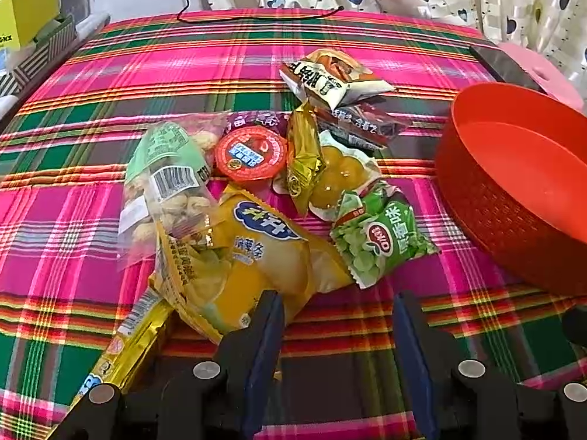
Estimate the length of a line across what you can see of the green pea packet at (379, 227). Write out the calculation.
Actual span ≈ 5.1 cm
Edges: (338, 249), (413, 210)
Apparent span = √((413 − 338)² + (249 − 210)²) = 85 px
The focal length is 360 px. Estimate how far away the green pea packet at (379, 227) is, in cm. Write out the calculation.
Depth = focal length × actual span ÷ apparent span = 360 × 5.1 ÷ 85 = 21.6 cm
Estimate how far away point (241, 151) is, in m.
0.223
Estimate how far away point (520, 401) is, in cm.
6.9
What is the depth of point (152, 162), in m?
0.188
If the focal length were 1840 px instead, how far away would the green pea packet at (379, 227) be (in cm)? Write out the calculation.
Depth = focal length × actual span ÷ apparent span = 1840 × 5.1 ÷ 85 = 110.4 cm
